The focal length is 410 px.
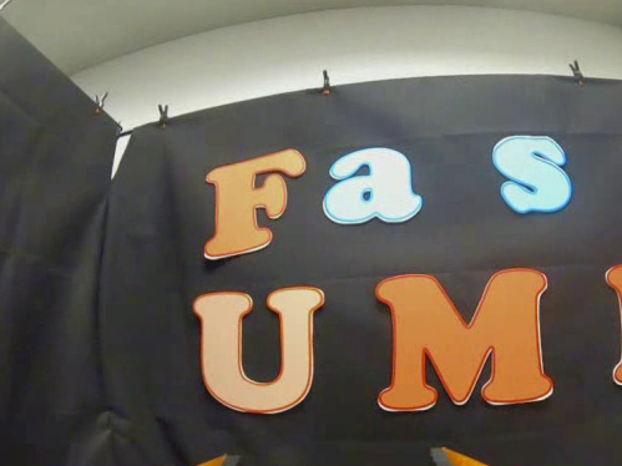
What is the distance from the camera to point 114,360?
0.895 m

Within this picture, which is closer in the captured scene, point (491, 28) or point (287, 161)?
point (287, 161)

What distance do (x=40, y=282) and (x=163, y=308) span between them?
1.066 feet

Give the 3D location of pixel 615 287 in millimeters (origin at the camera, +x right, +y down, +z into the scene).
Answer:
(613, 104, 627)

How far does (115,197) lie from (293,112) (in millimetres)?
582

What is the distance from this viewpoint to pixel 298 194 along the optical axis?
36.42 inches

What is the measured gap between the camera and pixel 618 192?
69.1cm

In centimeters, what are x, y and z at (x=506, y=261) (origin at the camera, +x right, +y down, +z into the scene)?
(38.9, 5.5, 72.4)

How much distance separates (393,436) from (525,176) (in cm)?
68.0

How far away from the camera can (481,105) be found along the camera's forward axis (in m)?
0.880

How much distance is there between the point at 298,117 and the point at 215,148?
0.816 ft

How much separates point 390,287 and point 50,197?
0.866m

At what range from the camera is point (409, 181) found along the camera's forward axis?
0.853 meters

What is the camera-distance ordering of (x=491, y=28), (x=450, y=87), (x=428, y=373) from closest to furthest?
1. (x=428, y=373)
2. (x=450, y=87)
3. (x=491, y=28)

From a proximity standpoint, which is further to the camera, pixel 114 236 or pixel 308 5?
pixel 308 5

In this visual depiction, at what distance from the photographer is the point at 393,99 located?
37.88 inches

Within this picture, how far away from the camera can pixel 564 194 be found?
73.3 centimetres

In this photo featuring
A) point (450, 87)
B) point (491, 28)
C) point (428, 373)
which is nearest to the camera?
point (428, 373)

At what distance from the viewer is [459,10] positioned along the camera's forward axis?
1932 mm

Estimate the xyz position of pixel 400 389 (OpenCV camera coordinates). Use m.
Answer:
(0.174, 0.340, 0.699)

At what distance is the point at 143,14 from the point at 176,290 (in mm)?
2306

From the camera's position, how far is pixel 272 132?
1029 mm
